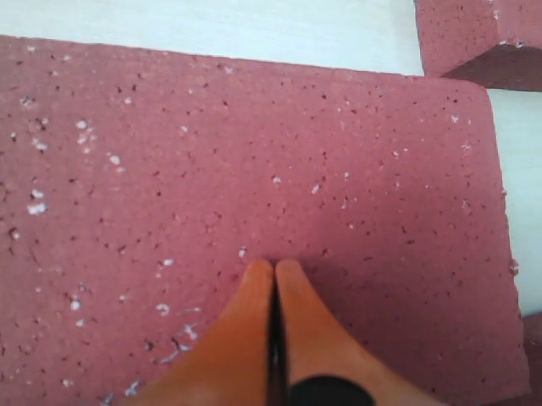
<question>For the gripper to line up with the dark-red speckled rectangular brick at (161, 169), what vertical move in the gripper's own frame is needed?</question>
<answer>Viewed through the wrist-mounted camera, the dark-red speckled rectangular brick at (161, 169) is displaced vertically from the gripper's boresight by 35 mm up.</answer>
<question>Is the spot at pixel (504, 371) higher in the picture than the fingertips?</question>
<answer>No.</answer>
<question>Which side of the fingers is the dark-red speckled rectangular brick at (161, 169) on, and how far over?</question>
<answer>The horizontal offset in the image from the tool tip to the dark-red speckled rectangular brick at (161, 169) is 32 mm left.</answer>
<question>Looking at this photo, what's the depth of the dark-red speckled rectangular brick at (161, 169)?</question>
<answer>The scene depth at the dark-red speckled rectangular brick at (161, 169) is 115 mm.</answer>
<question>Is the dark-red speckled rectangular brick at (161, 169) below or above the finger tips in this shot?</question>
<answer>The dark-red speckled rectangular brick at (161, 169) appears above the finger tips in the shot.</answer>
